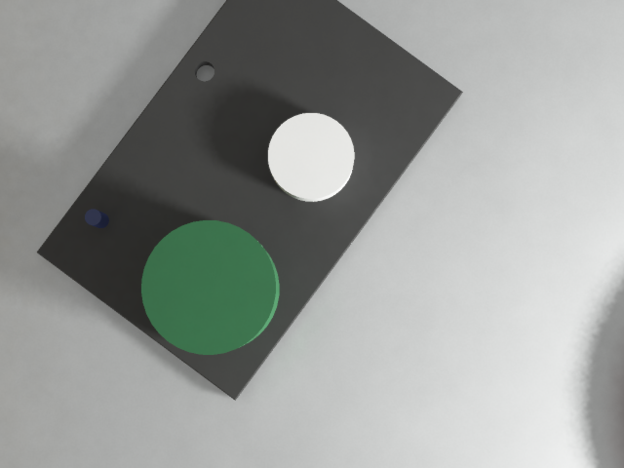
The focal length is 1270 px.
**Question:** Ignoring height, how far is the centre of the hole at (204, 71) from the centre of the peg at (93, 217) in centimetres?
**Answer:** 7.3

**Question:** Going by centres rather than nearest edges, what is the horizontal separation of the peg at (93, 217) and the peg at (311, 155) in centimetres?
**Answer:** 8.7

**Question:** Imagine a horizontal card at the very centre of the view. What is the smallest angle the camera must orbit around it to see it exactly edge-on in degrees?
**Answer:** 87

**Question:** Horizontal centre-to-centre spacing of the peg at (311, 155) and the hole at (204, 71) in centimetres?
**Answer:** 5.6

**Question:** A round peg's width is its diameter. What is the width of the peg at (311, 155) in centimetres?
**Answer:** 3.4

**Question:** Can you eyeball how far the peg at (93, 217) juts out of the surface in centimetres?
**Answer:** 1.8

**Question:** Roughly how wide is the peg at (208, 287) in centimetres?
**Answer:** 4.9

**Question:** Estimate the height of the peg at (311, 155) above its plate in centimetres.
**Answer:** 1.3

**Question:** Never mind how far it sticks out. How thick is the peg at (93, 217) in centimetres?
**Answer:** 0.6

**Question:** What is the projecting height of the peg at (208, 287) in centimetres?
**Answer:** 3.9

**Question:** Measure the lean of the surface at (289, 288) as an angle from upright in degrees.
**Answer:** 90

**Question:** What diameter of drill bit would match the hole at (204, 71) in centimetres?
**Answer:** 0.8

